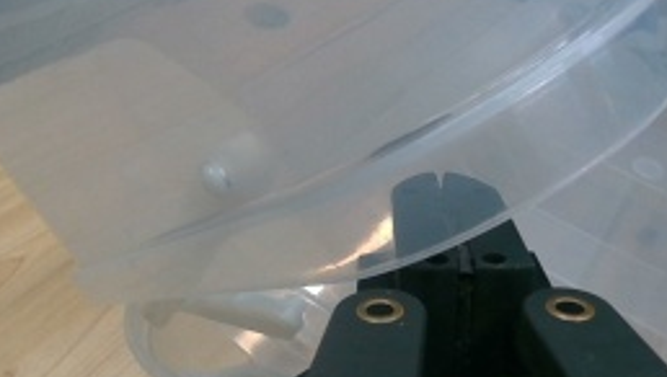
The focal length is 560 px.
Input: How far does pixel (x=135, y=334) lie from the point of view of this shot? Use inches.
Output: That's 11.9 in.
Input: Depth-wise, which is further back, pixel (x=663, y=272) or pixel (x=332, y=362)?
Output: The farther one is pixel (x=663, y=272).
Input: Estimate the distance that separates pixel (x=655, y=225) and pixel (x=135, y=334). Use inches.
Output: ~12.8 in
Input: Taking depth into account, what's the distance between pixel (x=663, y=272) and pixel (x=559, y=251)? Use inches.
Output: Estimated: 2.6 in.
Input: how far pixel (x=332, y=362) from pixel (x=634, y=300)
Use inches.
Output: ~12.2 in
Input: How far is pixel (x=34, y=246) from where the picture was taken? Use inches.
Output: Around 13.9 in.
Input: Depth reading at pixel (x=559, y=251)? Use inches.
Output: That's 13.4 in.
